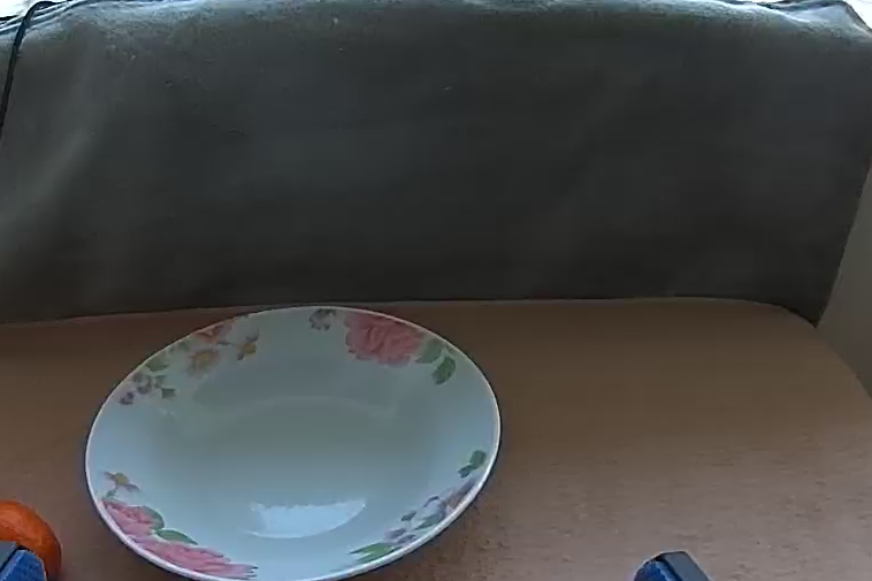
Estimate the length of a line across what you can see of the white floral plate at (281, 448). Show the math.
Physical size ≈ 17.7 cm
Edge pixels: (86, 473), (498, 421)
Apparent size = √((498 - 86)² + (473 - 421)²) = 415 px
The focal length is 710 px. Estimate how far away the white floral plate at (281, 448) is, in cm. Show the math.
Distance from the camera = focal length × physical size / apparent size = 710 × 17.7 / 415 = 30.3 cm
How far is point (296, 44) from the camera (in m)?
0.321
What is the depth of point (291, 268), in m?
0.395
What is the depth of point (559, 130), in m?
0.338
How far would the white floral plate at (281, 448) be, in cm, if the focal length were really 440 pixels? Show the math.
Distance from the camera = focal length × physical size / apparent size = 440 × 17.7 / 415 = 18.8 cm
